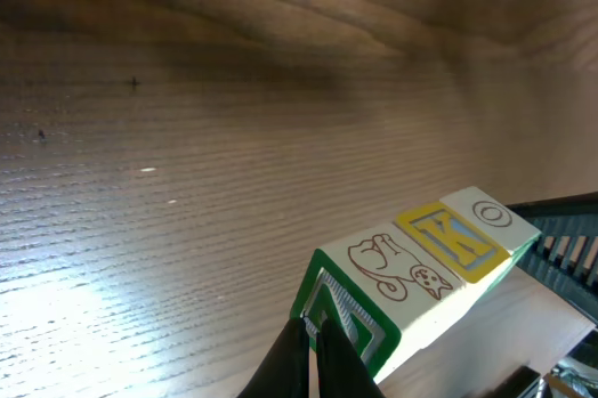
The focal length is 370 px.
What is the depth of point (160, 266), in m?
0.171
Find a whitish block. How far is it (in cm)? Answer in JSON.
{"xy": [396, 279], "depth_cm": 9.2}
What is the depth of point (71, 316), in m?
0.153
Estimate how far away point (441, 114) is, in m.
0.268
